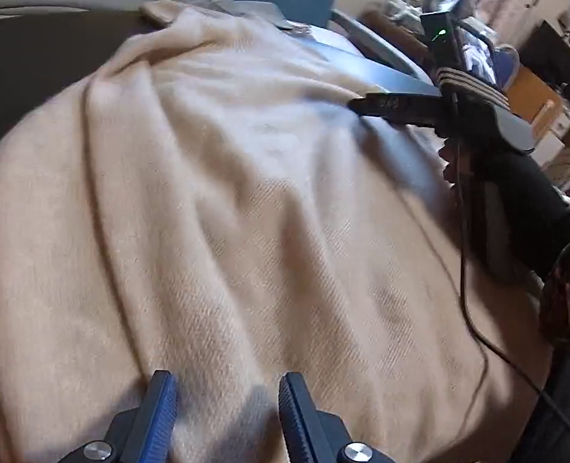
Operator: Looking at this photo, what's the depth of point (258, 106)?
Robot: Relative to the camera, point (258, 106) sits at a depth of 27.3 cm.
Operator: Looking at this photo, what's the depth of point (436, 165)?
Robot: Relative to the camera, point (436, 165) sits at a depth of 33.1 cm.
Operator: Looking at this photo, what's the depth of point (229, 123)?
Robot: Relative to the camera, point (229, 123) sits at a depth of 23.2 cm.
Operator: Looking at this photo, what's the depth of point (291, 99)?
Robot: Relative to the camera, point (291, 99) sits at a depth of 30.5 cm.
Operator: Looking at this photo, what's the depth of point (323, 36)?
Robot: Relative to the camera, point (323, 36) sits at a depth of 92.4 cm.
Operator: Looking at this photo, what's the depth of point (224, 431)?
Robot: Relative to the camera, point (224, 431) sits at a depth of 10.3 cm.
